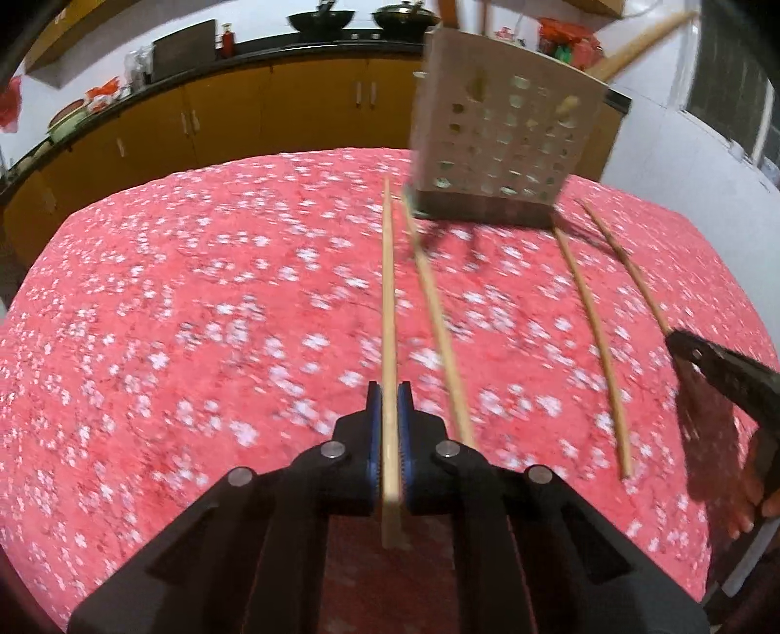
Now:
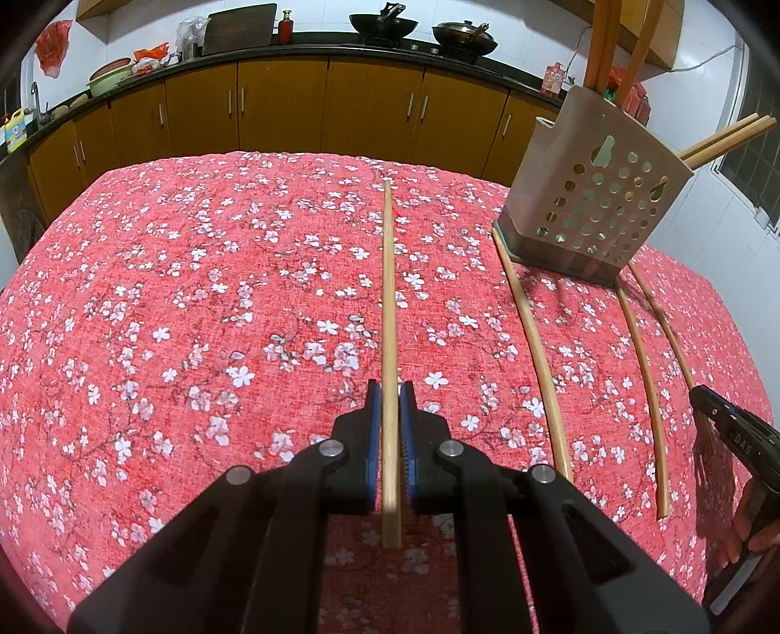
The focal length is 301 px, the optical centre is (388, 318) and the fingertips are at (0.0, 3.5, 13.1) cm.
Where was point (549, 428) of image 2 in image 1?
[446, 379]
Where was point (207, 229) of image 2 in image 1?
[144, 248]
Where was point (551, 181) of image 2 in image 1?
[432, 128]
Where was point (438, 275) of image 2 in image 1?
[331, 245]
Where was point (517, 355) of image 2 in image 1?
[410, 308]
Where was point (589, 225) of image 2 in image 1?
[494, 165]
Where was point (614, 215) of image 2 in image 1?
[521, 149]
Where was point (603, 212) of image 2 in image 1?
[505, 148]
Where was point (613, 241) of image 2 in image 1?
[530, 177]
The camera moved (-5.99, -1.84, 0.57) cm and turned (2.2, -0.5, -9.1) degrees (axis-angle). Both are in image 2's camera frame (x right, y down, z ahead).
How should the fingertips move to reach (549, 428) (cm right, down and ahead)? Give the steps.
Same point in image 1: (446, 379)
Lens distortion: too large to triangulate
Depth ≈ 13.0 cm
Right of the camera ≈ 8.2 cm
Down from the camera ≈ 5.6 cm
Offset = (right, down, depth) − fingertips = (8.2, 5.6, 13.0) − (0.0, 3.5, 13.1) = (8.2, 2.1, -0.1) cm
Would closing now pinch that exact spot? no
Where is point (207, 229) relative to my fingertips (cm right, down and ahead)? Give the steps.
Same point in image 1: (144, 248)
Lens distortion: too large to triangulate
Depth ≈ 18.4 cm
Right of the camera ≈ -13.3 cm
Down from the camera ≈ -6.5 cm
Offset = (right, down, depth) − fingertips = (-13.3, -6.5, 18.4) − (0.0, 3.5, 13.1) = (-13.3, -10.0, 5.3) cm
Would closing now pinch that exact spot? no
